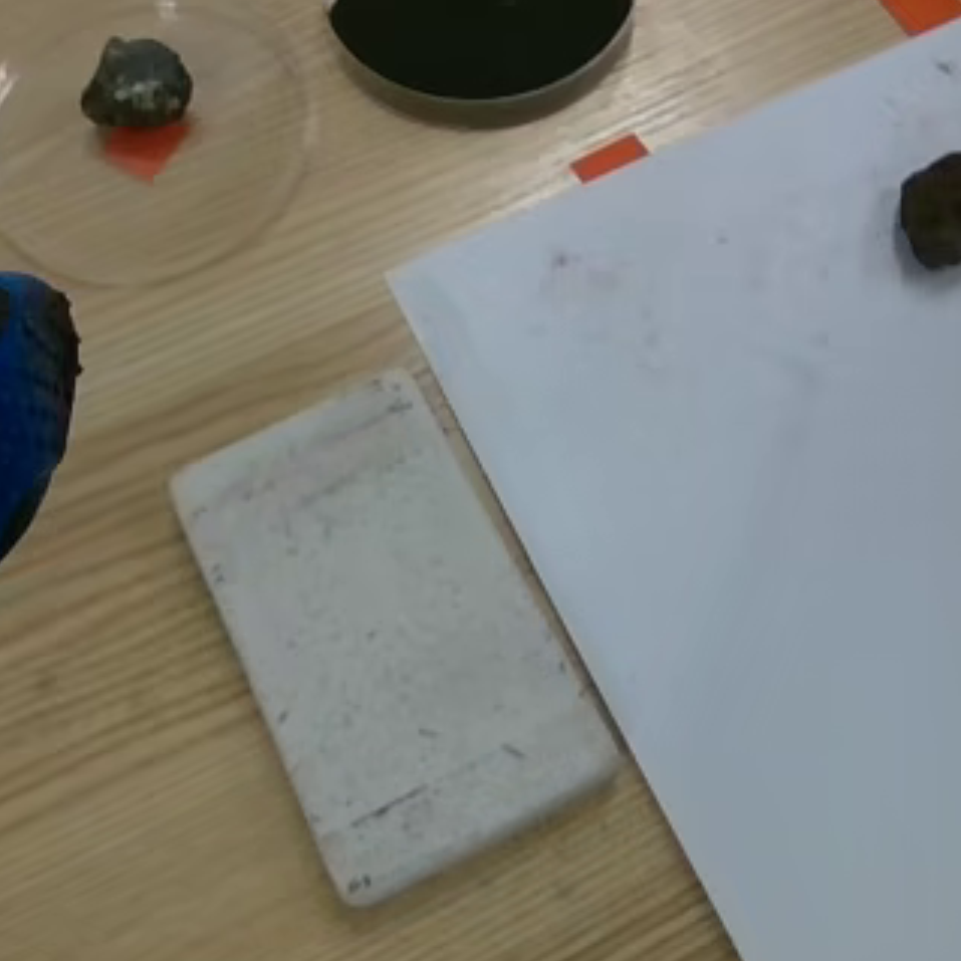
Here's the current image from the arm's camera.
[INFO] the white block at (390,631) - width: 6 cm.
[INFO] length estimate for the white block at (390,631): 10 cm.
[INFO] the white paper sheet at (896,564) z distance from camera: 26 cm.
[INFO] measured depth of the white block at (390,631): 25 cm.
